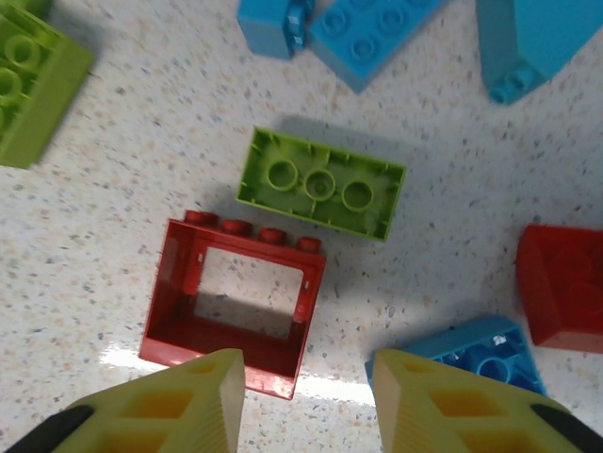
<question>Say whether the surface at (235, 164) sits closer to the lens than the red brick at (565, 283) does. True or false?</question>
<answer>false</answer>
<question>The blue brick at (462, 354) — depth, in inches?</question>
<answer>6.0</answer>
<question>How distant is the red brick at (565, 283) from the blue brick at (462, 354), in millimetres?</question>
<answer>49</answer>
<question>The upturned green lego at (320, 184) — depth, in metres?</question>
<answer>0.156</answer>
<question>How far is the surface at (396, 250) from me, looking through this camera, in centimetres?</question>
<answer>16.9</answer>
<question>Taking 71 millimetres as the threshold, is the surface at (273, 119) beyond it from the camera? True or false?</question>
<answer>true</answer>
